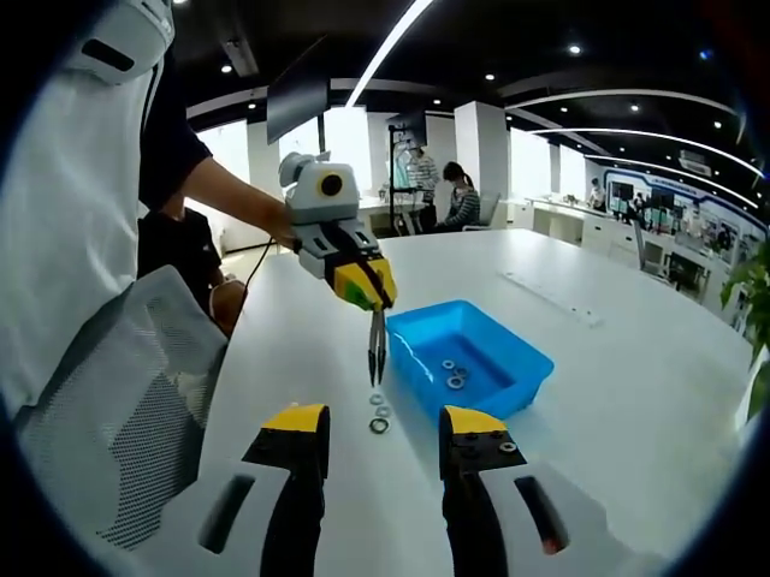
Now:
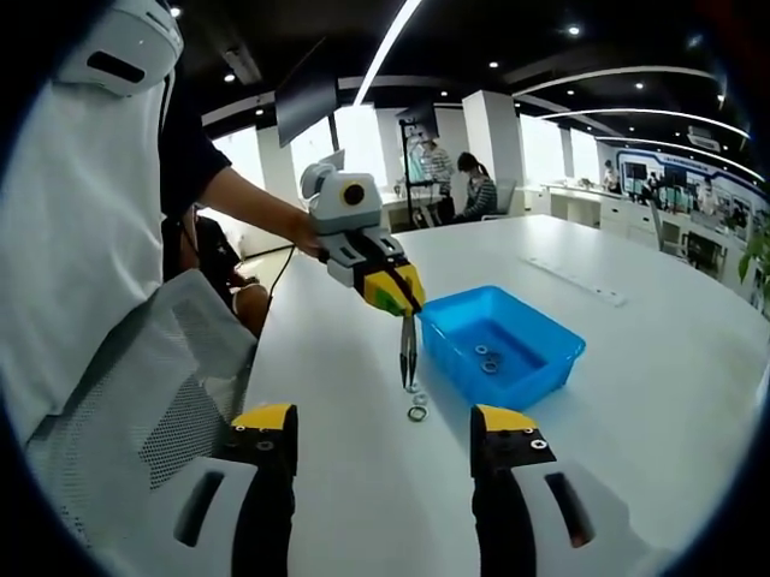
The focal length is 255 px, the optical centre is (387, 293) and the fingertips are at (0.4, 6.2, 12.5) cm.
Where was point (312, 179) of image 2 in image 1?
[290, 168]
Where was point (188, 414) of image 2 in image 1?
[158, 411]
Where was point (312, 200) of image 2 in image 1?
[289, 189]
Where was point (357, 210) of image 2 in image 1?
[334, 202]
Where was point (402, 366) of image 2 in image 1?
[371, 364]
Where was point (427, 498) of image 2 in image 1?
[387, 510]
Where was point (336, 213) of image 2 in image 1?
[312, 203]
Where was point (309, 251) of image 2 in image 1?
[284, 242]
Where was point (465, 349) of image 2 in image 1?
[431, 363]
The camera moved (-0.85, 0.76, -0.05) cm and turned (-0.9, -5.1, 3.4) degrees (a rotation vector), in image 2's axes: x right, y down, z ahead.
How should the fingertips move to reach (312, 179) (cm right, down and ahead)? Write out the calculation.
Match in image 1: (290, 168)
Lens distortion: too large to triangulate
Depth ≈ 24.1 cm
Right of the camera ≈ -7.9 cm
Down from the camera ≈ -12.0 cm
Offset = (right, down, depth) − fingertips = (-7.9, -12.0, 24.1) − (0.4, 6.2, 12.5) = (-8.3, -18.2, 11.6) cm
Would the fingertips close on that exact spot? no
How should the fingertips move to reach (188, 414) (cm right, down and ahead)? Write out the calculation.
Match in image 1: (158, 411)
Lens distortion: too large to triangulate
Depth ≈ 19.8 cm
Right of the camera ≈ -22.6 cm
Down from the camera ≈ 13.7 cm
Offset = (right, down, depth) − fingertips = (-22.6, 13.7, 19.8) − (0.4, 6.2, 12.5) = (-23.0, 7.5, 7.3) cm
Would the fingertips close on that exact spot? no
